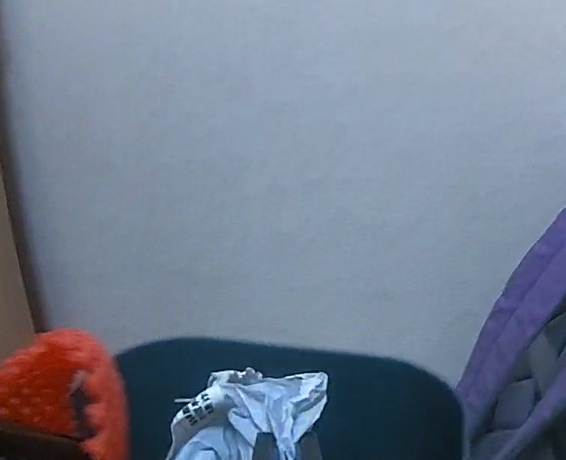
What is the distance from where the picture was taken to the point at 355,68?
0.534m

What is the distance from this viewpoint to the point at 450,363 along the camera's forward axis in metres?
0.592

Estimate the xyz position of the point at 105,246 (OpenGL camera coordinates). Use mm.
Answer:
(-223, -17, -680)

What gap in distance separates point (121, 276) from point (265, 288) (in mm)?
194

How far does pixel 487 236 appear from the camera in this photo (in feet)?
1.778

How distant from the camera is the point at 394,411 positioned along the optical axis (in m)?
0.319

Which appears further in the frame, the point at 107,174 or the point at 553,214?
the point at 107,174

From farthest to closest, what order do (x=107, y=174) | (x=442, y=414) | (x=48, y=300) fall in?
(x=48, y=300)
(x=107, y=174)
(x=442, y=414)

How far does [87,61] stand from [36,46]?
0.082m

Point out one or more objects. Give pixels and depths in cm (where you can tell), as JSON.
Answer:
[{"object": "bin", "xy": [397, 398], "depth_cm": 31.6}, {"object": "net", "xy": [54, 391]}, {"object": "crumpled silver-white wrapper", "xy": [256, 413]}]

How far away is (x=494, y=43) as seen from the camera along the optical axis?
1.596 feet

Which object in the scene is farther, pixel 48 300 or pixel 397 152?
pixel 48 300

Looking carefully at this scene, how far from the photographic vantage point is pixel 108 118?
24.63 inches

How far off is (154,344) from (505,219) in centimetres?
36.5

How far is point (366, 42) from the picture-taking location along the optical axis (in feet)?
1.716

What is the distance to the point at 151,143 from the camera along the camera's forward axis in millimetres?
620

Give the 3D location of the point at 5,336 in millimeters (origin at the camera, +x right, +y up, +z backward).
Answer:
(-363, -129, -656)

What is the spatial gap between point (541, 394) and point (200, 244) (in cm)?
40.2
